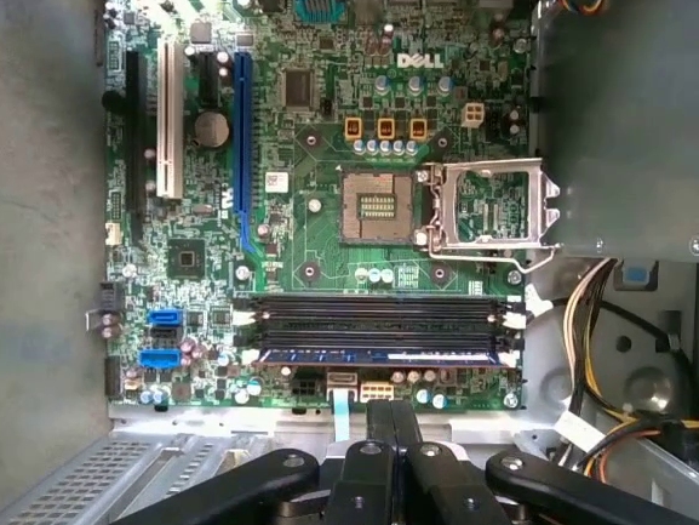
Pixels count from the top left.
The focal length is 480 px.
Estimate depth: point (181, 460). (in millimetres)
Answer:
That's 256 millimetres.
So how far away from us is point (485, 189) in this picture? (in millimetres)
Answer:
Estimated at 275 millimetres.
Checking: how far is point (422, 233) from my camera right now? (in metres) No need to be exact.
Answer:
Its depth is about 0.27 metres.
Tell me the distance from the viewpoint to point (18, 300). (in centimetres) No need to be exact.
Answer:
It's roughly 22 centimetres from the lens.
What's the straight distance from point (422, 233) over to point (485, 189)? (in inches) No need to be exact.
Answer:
roughly 2 inches
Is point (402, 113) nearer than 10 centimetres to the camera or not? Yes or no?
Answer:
no
